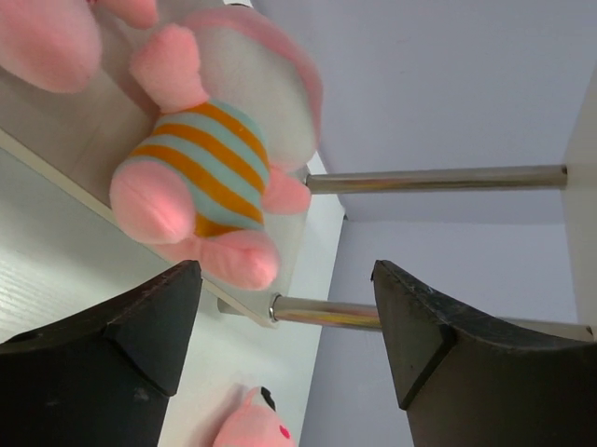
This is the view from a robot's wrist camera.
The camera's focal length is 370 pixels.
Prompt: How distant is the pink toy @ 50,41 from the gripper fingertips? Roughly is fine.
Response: 11 cm.

